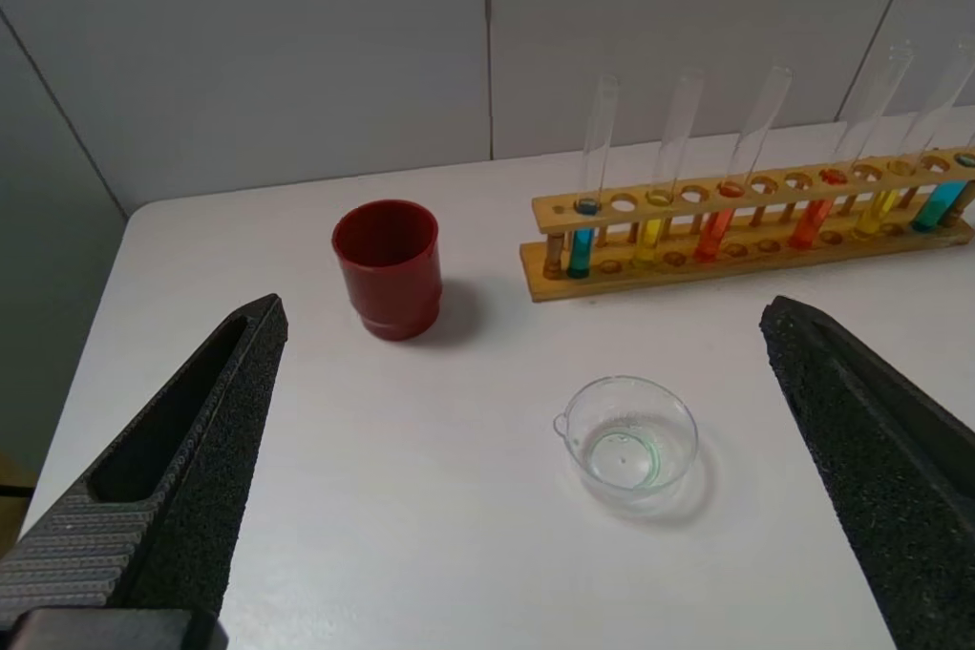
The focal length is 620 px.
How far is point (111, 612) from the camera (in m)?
0.06
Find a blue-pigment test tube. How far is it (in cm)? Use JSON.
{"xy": [588, 202], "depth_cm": 47.8}
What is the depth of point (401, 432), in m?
0.46
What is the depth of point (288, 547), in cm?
40.6
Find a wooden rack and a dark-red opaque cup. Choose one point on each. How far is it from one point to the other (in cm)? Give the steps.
Wooden rack: pixel (758, 250), depth ~ 54.5 cm
Dark-red opaque cup: pixel (385, 236), depth ~ 51.5 cm
Difference in the image plane ~ 32.7 cm
Depth difference = 54.5 - 51.5 = 3.0 cm
Distance = sqrt(difference in the image plane**2 + depth difference**2) = sqrt(32.7**2 + 3.0**2) = 32.8 cm
